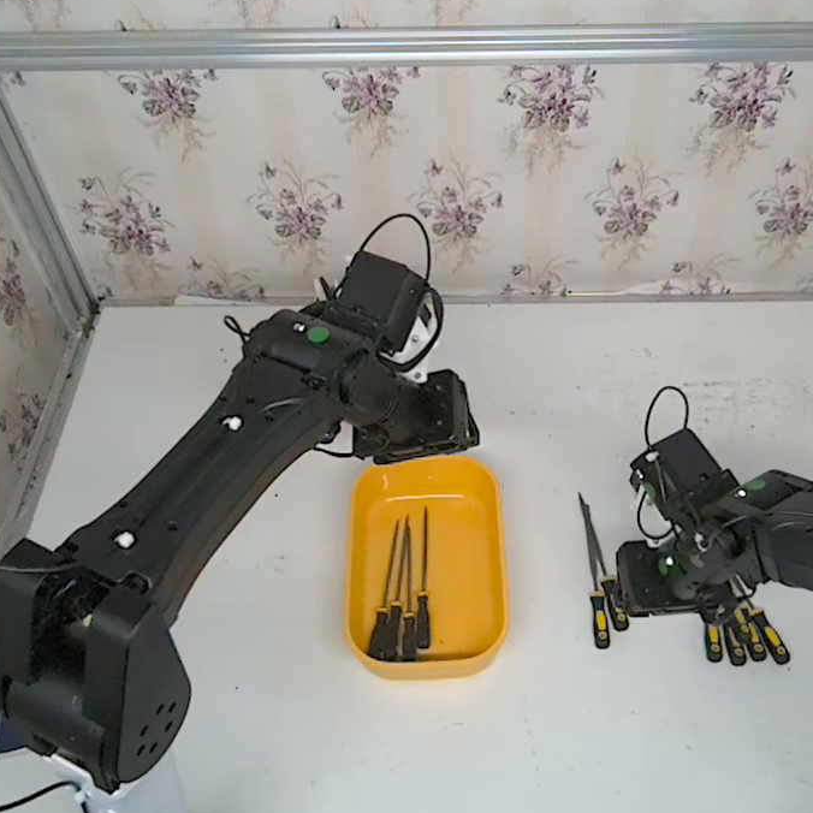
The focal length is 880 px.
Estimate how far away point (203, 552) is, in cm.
51.7
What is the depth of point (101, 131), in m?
1.068
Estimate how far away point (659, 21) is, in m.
0.976
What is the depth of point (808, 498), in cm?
64.6
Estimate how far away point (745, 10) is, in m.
0.972
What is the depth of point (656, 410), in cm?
76.5
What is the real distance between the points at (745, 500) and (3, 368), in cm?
90.0
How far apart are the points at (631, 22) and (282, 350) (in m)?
0.624
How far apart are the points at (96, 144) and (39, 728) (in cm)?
79.4
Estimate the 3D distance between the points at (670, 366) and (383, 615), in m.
0.511
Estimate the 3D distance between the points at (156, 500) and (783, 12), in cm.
85.0
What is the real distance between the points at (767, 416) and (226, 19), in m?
0.794
